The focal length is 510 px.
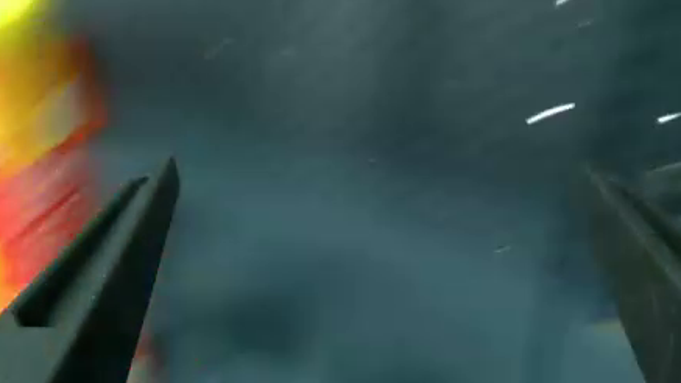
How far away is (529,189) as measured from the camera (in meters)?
0.171

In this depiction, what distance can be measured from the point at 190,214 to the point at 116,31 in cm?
9.1

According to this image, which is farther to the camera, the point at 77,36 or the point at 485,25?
the point at 77,36

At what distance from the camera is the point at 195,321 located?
0.292 metres

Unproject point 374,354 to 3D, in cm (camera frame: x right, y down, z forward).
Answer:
(1.6, 7.8, 24.3)

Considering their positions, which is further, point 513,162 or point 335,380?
point 335,380

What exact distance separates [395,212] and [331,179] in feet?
0.096

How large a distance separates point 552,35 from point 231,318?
212 mm

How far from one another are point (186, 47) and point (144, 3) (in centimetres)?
2.5

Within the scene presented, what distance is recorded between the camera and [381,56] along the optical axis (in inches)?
6.85

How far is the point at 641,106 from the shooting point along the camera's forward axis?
14.6cm

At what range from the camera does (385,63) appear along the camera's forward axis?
0.572 feet

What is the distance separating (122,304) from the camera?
0.290 feet

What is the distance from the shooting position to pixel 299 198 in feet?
0.712

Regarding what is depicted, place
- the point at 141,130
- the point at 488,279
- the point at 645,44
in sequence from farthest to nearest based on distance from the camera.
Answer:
1. the point at 141,130
2. the point at 488,279
3. the point at 645,44

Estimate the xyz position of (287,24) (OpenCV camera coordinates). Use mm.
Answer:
(-19, -61, 184)

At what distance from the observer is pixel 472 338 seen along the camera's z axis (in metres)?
0.212

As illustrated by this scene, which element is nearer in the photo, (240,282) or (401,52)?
(401,52)

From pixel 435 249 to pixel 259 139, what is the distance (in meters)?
0.086

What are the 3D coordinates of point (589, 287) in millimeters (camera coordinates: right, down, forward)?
(88, 34, 176)

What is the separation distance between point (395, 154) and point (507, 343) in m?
0.091

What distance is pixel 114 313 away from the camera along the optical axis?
85 millimetres

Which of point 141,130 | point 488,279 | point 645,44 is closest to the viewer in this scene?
point 645,44
